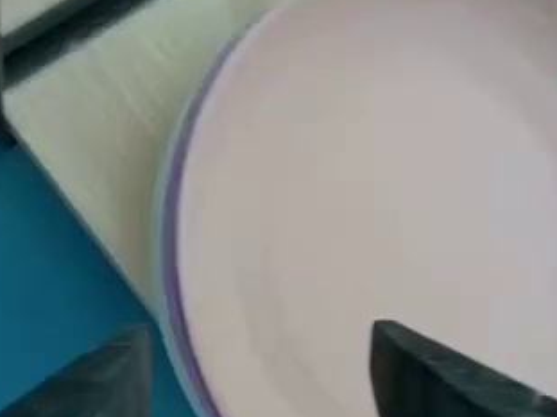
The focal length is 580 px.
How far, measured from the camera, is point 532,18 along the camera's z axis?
20.1cm

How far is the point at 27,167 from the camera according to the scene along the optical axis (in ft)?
0.71

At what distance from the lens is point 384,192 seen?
186 millimetres

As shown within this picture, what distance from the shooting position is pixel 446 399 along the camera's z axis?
7.9cm

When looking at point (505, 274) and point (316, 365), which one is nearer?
point (316, 365)

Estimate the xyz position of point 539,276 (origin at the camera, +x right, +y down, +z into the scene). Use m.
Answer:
(0.087, 0.023, 0.206)

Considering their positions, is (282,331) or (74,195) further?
(74,195)

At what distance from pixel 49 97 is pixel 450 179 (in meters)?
0.13

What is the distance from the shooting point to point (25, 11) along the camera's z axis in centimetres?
22.5

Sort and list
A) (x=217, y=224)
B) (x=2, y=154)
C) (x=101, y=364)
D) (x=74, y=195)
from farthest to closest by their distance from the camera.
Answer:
(x=2, y=154)
(x=74, y=195)
(x=217, y=224)
(x=101, y=364)

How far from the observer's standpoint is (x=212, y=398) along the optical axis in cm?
14.7

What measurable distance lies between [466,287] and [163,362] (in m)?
0.12

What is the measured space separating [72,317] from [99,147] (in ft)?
0.23

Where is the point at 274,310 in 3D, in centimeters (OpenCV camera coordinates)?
(-0.1, 2.9, 16.4)

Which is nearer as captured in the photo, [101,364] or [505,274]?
[101,364]

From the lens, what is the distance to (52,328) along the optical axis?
0.21 metres

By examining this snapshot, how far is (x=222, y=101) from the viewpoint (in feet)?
0.53

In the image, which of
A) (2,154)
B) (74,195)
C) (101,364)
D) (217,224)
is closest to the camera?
(101,364)

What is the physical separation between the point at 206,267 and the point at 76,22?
5.04 inches

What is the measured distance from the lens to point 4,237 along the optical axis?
209mm

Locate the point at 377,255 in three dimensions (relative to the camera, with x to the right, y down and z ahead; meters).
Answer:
(0.030, 0.015, 0.183)

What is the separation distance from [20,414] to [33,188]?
16.9 cm
